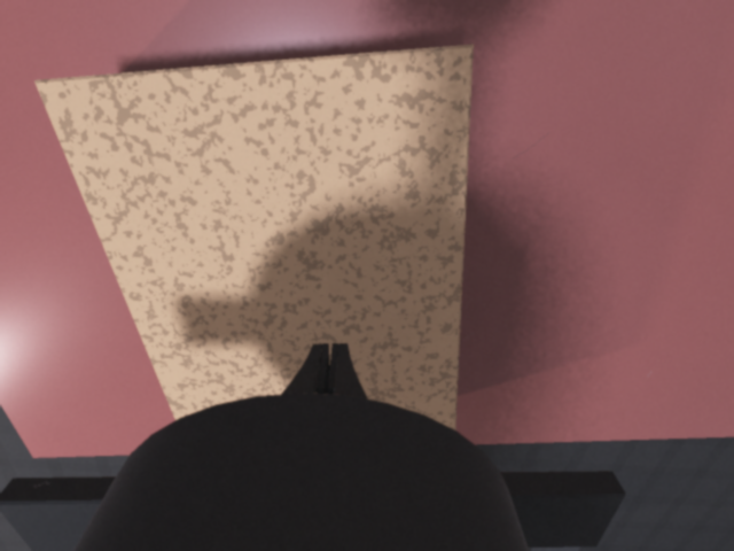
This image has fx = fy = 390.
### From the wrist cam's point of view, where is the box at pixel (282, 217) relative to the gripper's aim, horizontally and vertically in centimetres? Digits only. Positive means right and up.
[-1.6, 4.2]

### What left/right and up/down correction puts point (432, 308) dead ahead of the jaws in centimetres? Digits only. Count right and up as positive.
[3.8, 0.6]

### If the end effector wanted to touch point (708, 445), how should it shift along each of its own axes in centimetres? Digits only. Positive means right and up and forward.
[23.8, -13.4, 6.5]

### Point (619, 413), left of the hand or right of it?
right

